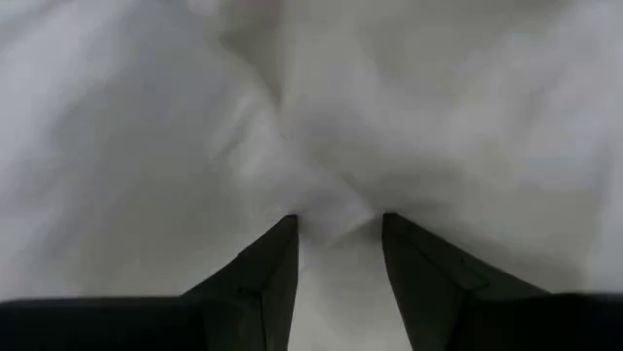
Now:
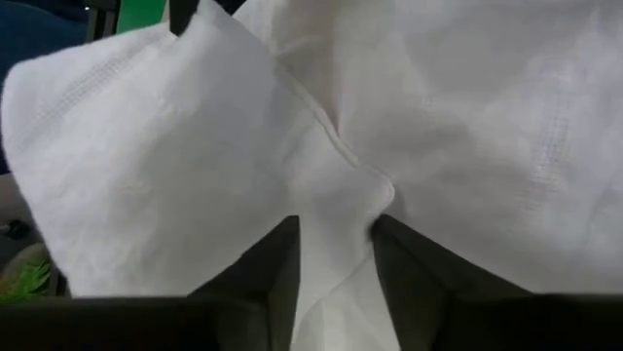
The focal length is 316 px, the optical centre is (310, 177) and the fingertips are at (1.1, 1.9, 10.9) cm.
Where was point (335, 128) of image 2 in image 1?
[277, 107]
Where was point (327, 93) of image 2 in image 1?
[271, 71]
